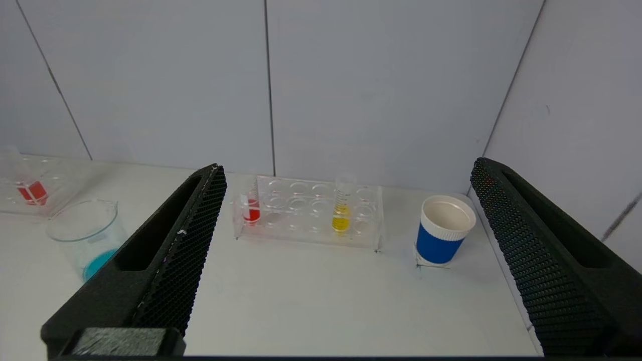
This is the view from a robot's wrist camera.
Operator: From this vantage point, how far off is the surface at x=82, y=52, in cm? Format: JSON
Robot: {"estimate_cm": 55.2}
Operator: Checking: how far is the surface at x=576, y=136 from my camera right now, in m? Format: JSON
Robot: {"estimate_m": 0.374}
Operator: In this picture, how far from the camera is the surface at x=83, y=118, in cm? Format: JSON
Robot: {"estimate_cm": 63.4}
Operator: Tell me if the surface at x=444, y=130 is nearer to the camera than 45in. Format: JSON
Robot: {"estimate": true}
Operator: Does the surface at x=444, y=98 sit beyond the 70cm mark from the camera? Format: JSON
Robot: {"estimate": false}
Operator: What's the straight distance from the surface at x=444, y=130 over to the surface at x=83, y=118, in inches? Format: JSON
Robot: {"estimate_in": 27.1}
